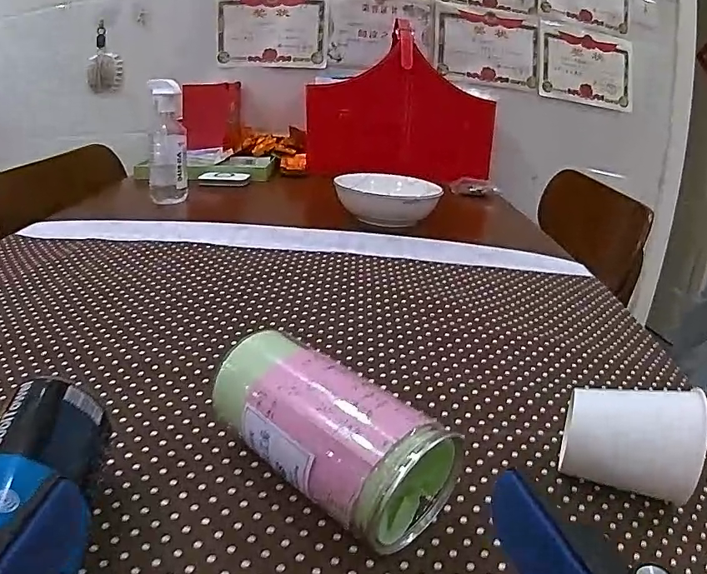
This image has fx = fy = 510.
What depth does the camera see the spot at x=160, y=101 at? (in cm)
The spot at x=160, y=101 sits about 79.6 centimeters away.
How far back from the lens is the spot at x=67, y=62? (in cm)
That's 119.0 centimeters.
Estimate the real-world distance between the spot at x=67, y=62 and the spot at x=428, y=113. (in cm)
Close to 99.2 centimeters.
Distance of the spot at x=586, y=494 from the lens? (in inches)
Looks like 11.1 inches.
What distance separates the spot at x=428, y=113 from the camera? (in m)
About 1.070 meters.
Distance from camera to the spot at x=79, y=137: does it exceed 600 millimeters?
yep
